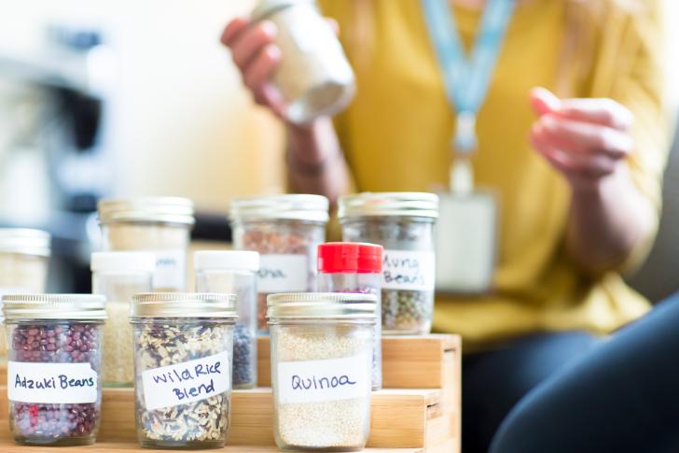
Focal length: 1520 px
range delta the surface at (591, 14) minus the white plastic lid located at (227, 260)	47 centimetres
the glass mason jar located at (183, 369) camera depth	100 centimetres
the silver metal jar lid located at (322, 306) depth from viewpoint	98 centimetres
distance from camera to the red plastic jar lid located at (349, 258)	103 centimetres
